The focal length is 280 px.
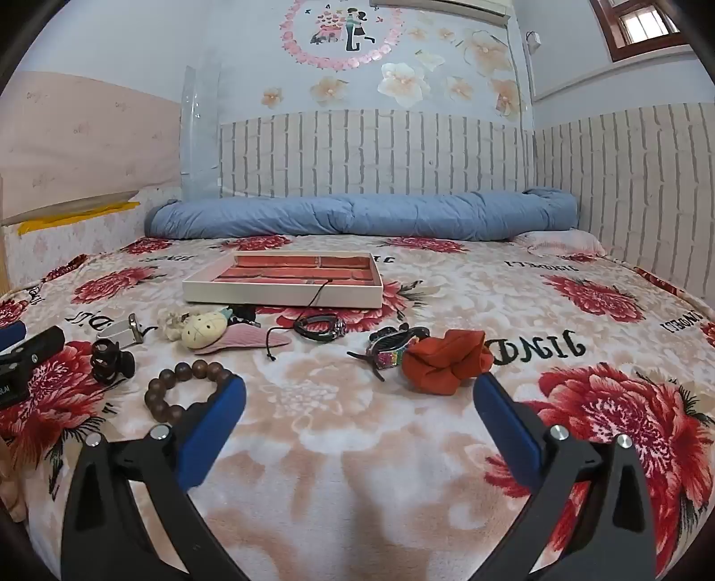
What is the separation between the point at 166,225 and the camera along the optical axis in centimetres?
102.1

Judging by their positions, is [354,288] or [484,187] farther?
[484,187]

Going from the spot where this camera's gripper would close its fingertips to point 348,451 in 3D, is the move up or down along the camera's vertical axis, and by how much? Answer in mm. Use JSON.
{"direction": "down", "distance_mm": 68}

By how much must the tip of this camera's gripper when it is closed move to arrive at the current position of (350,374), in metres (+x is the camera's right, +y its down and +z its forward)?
(-0.009, 0.041, 0.125)

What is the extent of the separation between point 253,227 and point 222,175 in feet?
2.15

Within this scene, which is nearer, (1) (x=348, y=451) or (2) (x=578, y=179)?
(1) (x=348, y=451)

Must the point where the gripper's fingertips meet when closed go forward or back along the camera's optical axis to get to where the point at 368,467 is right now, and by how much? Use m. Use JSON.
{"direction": "forward", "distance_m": 0.019}

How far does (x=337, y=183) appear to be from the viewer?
4.477 feet

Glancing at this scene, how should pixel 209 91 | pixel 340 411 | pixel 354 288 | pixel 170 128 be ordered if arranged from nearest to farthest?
1. pixel 340 411
2. pixel 354 288
3. pixel 170 128
4. pixel 209 91

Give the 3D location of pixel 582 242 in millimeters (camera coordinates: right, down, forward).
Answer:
(895, -203, 816)

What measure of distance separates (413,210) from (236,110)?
1182 millimetres

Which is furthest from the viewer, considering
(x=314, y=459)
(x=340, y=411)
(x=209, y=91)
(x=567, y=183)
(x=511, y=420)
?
(x=209, y=91)

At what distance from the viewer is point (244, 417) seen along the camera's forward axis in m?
0.18

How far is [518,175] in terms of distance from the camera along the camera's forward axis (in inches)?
50.61

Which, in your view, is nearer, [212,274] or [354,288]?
[354,288]

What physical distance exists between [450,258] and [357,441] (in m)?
0.57

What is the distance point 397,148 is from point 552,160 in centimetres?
85.2

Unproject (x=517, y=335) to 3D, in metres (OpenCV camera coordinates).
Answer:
(0.208, 0.055, 0.315)

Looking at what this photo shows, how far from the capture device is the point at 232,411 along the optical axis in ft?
0.30

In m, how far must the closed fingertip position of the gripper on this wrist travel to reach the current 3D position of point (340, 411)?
0.09

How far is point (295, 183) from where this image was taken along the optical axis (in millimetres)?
1368

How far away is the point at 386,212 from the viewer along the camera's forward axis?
100.1 centimetres

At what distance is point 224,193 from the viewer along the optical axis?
4.552ft

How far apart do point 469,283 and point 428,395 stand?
1.136ft

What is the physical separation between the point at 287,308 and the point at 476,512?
0.36 metres

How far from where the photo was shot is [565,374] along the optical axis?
8.80 inches

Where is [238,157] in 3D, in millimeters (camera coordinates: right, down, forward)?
(-677, -763, 1314)
